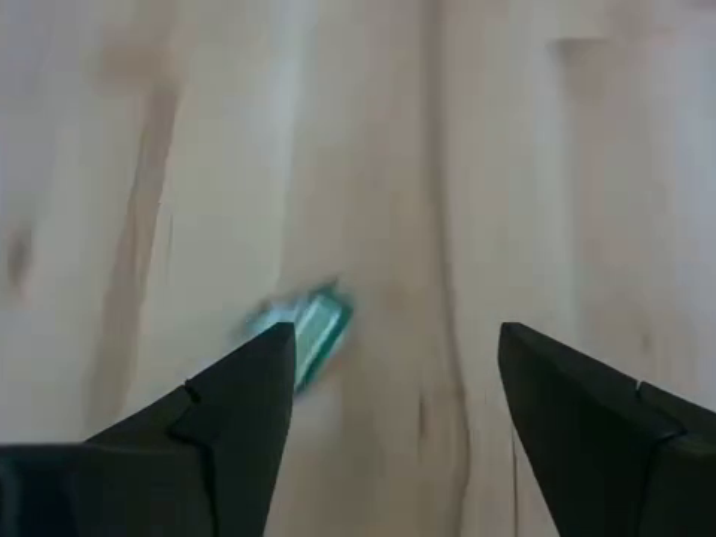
Prompt: the depth at the green-and-white Stevia packet @ <309, 331>? Reply in plain English.
Response: Looking through the camera, the green-and-white Stevia packet @ <309, 331> is about 131 mm away.

Prompt: the depth at pixel <540, 178>? Reply in plain English.
Response: Looking through the camera, pixel <540, 178> is about 150 mm away.

Prompt: the depth at pixel <249, 388>? Reply in plain English.
Response: Looking through the camera, pixel <249, 388> is about 74 mm away.

Prompt: the depth at pixel <240, 240>? Reply in plain English.
Response: Looking through the camera, pixel <240, 240> is about 155 mm away.

